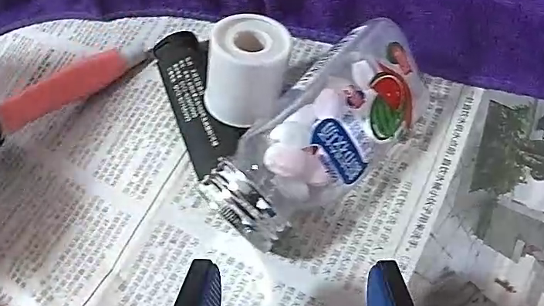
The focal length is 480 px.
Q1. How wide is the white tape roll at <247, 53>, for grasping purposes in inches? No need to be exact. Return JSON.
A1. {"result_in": 1}

